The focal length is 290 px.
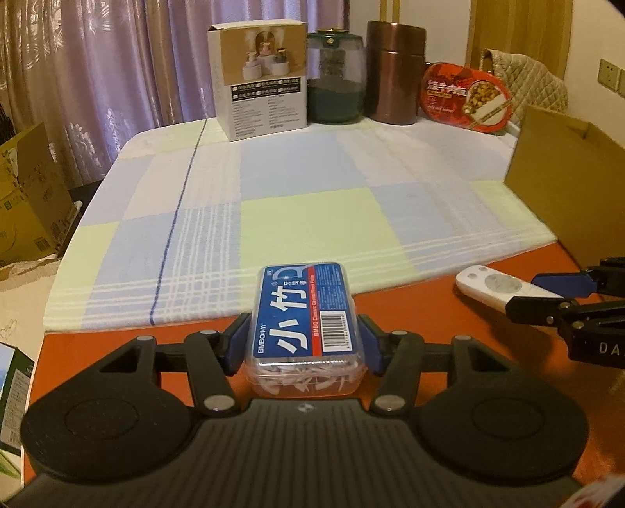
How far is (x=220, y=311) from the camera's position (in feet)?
0.689

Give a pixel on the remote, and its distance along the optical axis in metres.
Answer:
(496,287), 0.179 metres

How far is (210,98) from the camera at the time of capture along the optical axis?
114.1cm

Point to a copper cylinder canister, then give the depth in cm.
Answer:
(395, 74), 42.3 cm

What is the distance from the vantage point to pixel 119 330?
19.3 cm

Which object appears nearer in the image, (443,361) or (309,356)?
(443,361)

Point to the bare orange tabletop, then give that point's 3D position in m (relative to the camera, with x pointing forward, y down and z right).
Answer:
(410, 309), at (0.211, 0.046, 0.080)

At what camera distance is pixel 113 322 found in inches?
7.74

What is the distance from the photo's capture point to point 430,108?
496 millimetres

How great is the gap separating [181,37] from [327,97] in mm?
985

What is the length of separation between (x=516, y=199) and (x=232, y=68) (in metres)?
0.433

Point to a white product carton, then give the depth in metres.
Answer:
(262, 78), 0.371 metres

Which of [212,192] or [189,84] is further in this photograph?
[189,84]

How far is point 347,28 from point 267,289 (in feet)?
4.445

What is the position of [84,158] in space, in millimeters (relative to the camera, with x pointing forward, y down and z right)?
(1129, -467, -1139)

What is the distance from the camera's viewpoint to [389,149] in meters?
0.402

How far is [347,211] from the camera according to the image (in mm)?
295

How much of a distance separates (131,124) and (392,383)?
58.63 inches

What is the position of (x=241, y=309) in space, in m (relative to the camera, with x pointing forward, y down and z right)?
(0.211, 0.045, -0.048)

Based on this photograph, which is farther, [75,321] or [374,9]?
[374,9]

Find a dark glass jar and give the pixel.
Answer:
[336, 78]

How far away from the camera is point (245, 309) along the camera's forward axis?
21.2 cm
